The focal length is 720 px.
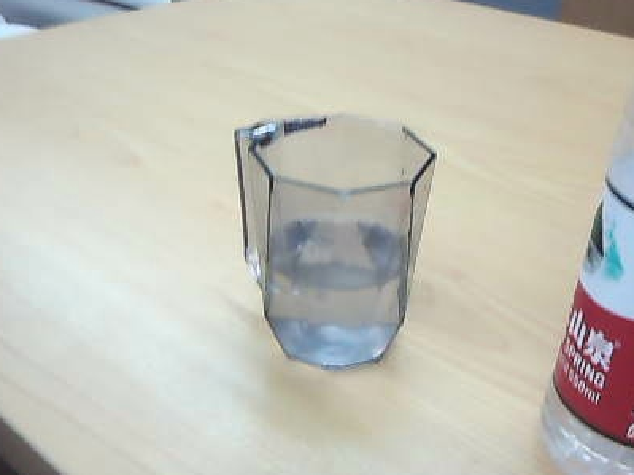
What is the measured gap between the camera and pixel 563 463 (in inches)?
11.32

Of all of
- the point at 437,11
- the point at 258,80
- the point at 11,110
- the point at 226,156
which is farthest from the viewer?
the point at 437,11

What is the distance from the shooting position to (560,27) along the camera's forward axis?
86.8 centimetres

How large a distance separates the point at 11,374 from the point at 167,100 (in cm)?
35.8

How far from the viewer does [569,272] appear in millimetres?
421

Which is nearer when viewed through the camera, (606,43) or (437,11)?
(606,43)

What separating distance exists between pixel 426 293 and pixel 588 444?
144 millimetres

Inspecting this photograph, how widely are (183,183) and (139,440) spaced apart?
0.785ft

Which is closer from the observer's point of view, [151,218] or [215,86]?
[151,218]

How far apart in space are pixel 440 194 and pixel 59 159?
27.9cm

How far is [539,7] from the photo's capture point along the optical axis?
6.243 ft

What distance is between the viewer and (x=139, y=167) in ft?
1.735

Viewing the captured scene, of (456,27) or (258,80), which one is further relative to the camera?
(456,27)

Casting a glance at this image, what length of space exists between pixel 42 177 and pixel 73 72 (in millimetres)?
225

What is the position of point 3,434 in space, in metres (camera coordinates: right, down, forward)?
(-0.138, 0.087, 0.317)

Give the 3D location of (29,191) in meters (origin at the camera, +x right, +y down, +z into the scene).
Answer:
(-0.195, -0.031, 0.494)

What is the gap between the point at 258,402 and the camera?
0.324 meters

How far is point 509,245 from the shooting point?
446 millimetres

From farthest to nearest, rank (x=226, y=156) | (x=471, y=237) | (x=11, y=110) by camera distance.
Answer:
1. (x=11, y=110)
2. (x=226, y=156)
3. (x=471, y=237)

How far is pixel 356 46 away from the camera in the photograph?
0.791 meters

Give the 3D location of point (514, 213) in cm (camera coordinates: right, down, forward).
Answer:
(13.1, -1.6, 48.0)

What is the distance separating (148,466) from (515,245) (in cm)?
26.1

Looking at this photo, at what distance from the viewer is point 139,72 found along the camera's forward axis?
71.0cm
